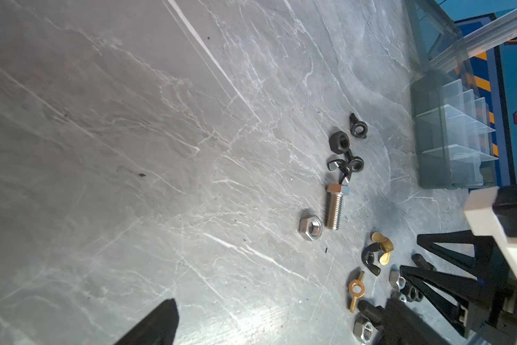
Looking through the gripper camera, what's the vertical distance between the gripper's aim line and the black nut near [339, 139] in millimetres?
19 mm up

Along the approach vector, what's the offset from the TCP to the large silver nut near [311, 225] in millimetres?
~134 mm

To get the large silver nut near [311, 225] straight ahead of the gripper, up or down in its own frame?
down

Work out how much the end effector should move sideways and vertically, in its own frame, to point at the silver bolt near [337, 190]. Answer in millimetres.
67 mm to the right / 24 mm down

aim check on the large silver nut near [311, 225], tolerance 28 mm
no

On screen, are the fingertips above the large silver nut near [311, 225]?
no

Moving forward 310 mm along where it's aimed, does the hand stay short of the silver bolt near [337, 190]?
no

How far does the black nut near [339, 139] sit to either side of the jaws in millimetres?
75 mm to the right

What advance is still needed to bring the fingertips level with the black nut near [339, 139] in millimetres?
~201 mm

